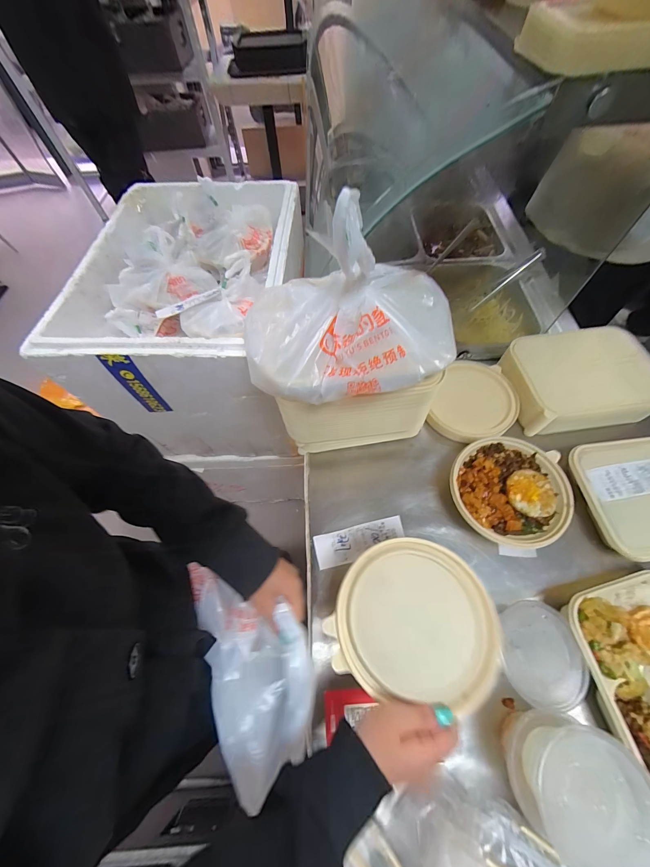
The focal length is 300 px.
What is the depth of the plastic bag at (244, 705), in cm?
37.9
